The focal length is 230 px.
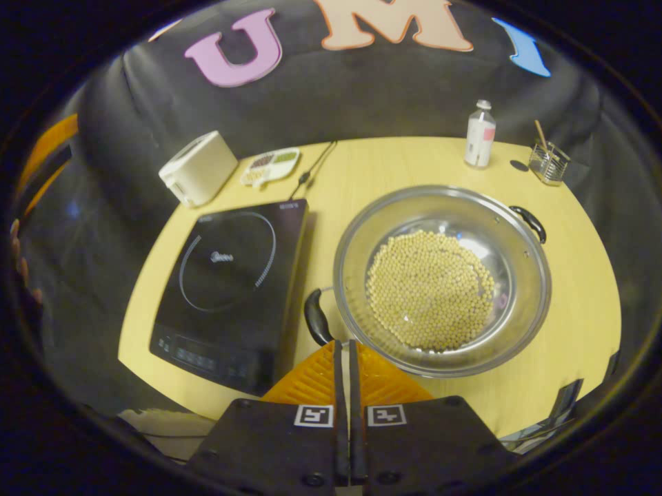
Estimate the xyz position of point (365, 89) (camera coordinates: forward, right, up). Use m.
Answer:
(0.417, 0.080, 0.456)

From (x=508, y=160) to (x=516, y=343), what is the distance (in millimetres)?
538

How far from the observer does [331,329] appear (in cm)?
28.2

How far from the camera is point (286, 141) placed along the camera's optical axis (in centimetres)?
59.4

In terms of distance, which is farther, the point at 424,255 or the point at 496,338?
the point at 424,255

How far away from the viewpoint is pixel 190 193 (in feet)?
1.544

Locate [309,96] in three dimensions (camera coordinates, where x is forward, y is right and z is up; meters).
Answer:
(0.450, -0.063, 0.452)

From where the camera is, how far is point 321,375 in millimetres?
94

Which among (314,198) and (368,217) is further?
(314,198)

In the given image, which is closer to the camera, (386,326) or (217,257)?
(386,326)

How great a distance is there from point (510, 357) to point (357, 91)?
0.657 m

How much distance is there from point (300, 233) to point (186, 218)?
415 mm

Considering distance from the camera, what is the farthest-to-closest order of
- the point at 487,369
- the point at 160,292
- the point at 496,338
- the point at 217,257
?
the point at 160,292 > the point at 217,257 > the point at 496,338 > the point at 487,369

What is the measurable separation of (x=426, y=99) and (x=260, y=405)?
672 millimetres

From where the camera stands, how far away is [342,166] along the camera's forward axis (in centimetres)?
51.7

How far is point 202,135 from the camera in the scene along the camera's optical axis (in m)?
0.529

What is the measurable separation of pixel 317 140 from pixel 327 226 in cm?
37.5

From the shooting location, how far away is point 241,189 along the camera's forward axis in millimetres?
541

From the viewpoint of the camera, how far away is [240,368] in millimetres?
210

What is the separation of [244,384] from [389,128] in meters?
0.707

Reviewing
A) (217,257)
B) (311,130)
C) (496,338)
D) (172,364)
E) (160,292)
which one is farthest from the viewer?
(311,130)

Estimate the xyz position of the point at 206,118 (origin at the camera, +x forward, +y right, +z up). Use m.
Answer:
(0.471, -0.374, 0.435)

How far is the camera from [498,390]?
0.165 meters
